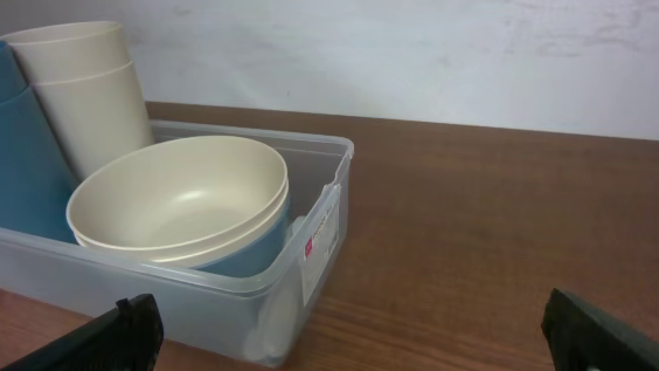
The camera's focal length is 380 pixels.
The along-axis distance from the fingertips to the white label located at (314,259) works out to 15.7 cm.
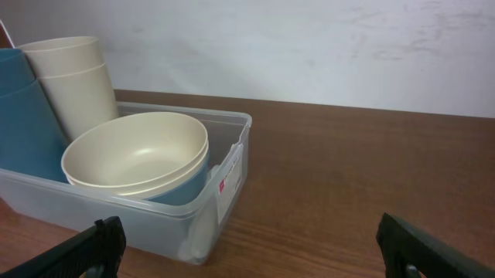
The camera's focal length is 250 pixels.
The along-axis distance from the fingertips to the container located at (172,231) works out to 10.0 cm.
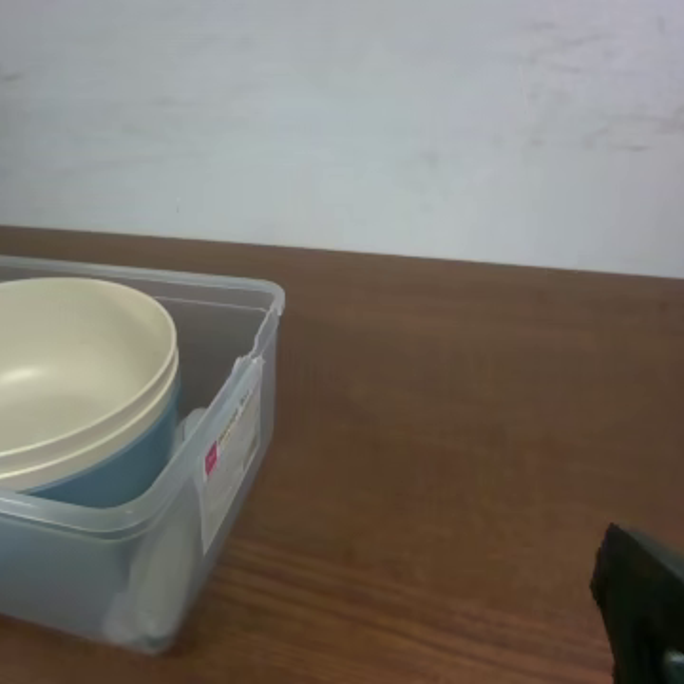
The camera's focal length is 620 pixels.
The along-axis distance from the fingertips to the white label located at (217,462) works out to 15.2 cm.
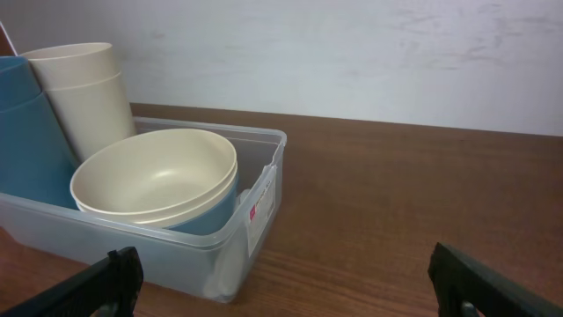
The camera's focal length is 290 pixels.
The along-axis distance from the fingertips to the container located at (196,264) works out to 10.0 cm.
